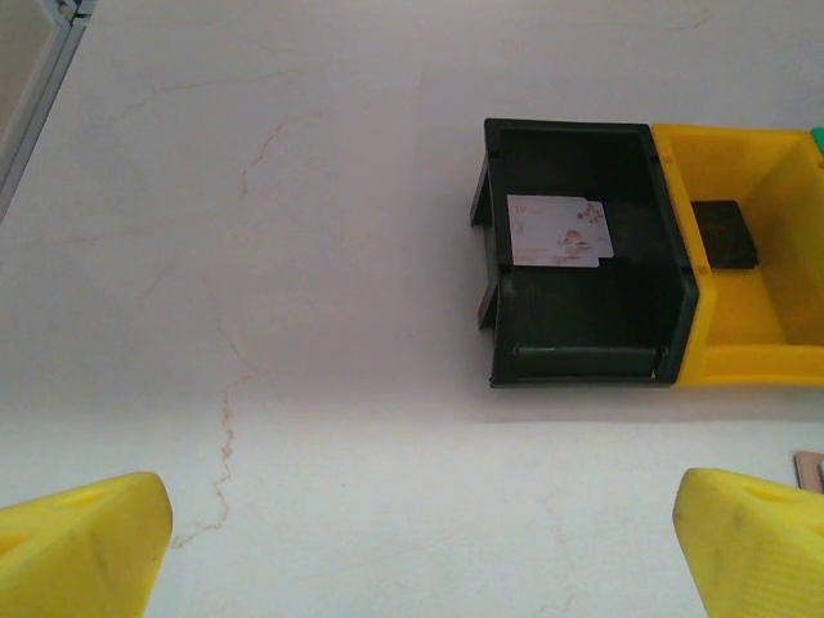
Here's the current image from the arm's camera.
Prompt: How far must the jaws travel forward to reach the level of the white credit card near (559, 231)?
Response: Roughly 0.315 metres ahead of the tips.

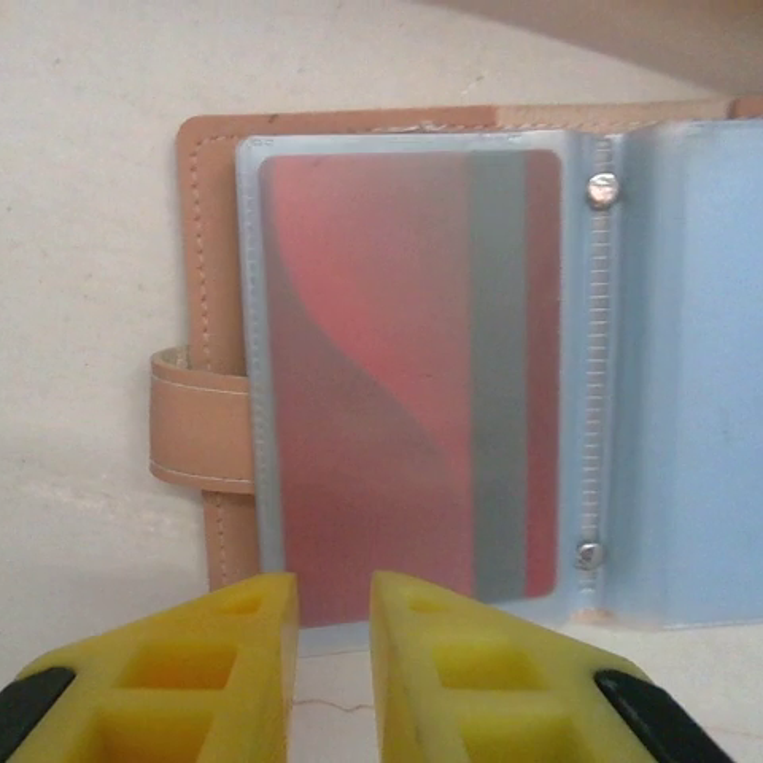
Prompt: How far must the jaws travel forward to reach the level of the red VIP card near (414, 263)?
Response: Roughly 0.039 metres ahead of the tips.

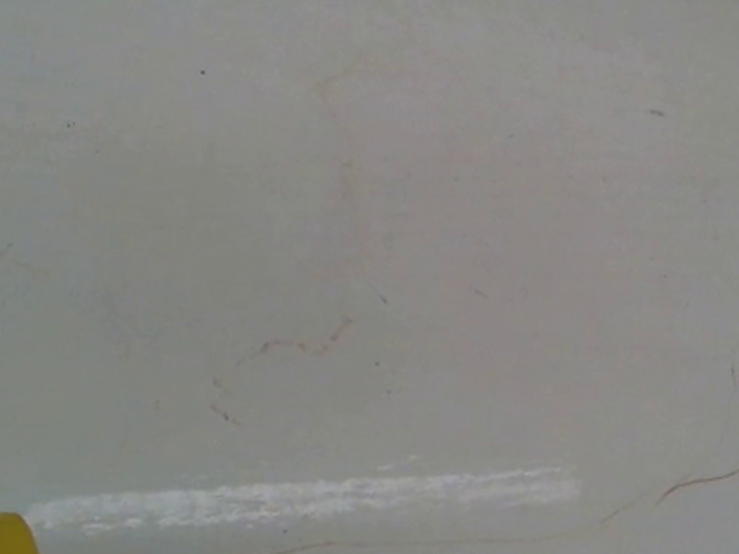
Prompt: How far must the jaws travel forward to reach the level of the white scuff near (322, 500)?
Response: Roughly 0.061 metres ahead of the tips.

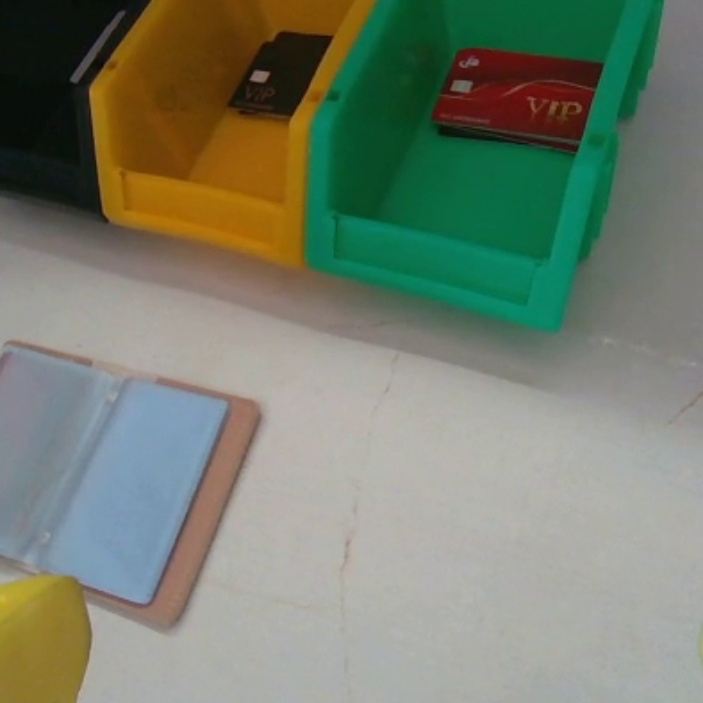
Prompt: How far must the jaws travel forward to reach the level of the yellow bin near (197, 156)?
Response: Roughly 0.341 metres ahead of the tips.

